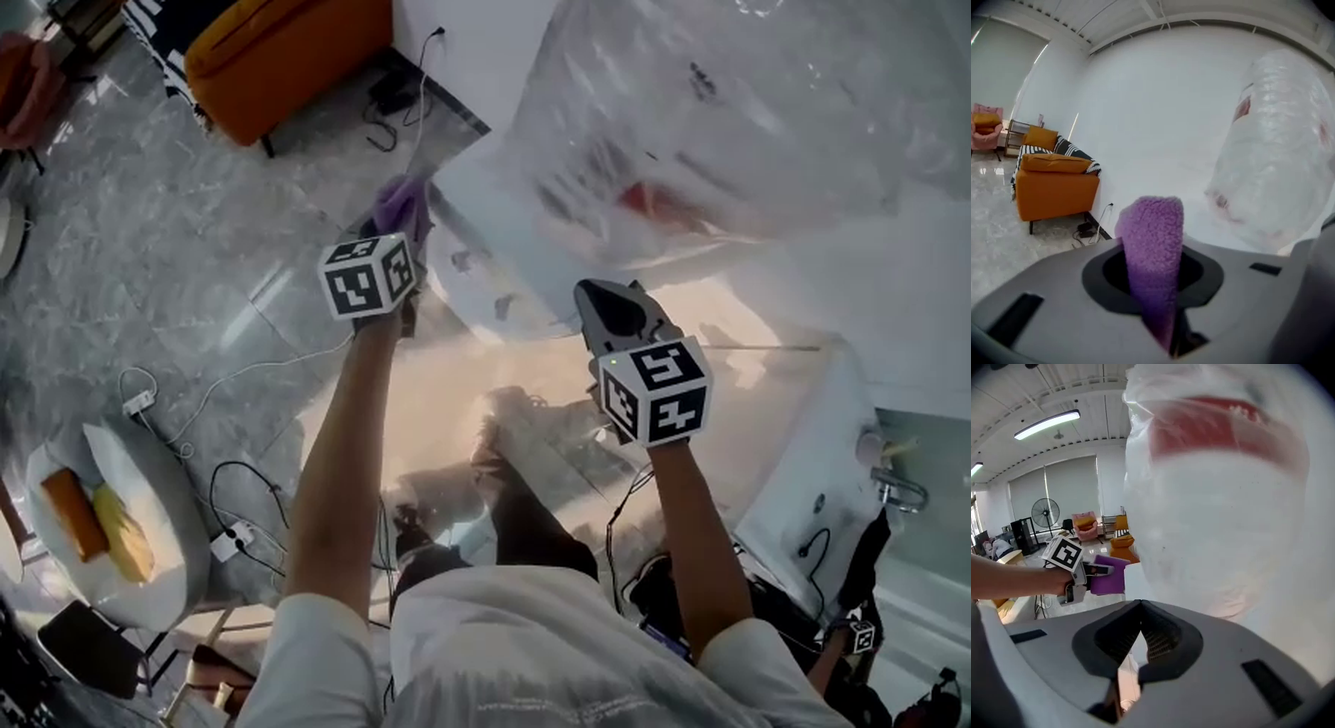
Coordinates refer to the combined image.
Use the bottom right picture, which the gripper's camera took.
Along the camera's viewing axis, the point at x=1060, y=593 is 0.19 m out.
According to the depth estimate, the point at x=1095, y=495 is 2.71 m from the camera.
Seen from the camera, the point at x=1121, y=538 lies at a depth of 1.13 m.
